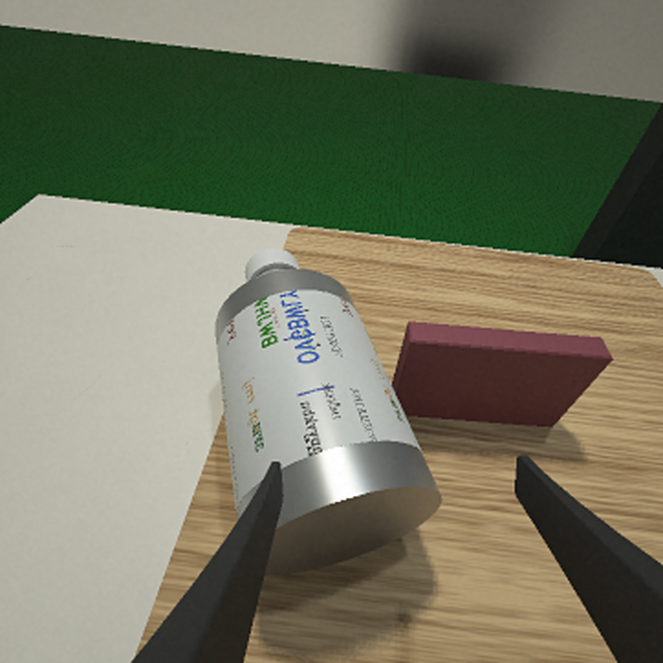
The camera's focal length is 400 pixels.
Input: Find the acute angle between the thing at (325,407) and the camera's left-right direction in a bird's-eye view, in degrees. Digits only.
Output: 75
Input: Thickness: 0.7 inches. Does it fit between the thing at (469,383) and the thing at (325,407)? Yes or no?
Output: No.
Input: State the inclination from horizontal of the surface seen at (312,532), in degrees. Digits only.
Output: 90
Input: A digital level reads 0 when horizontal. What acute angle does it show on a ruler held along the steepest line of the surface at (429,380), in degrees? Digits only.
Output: 90
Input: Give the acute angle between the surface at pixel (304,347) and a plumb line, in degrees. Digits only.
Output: 88
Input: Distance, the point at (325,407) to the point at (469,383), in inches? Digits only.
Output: 3.4
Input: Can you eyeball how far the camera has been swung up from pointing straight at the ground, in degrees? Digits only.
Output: 44
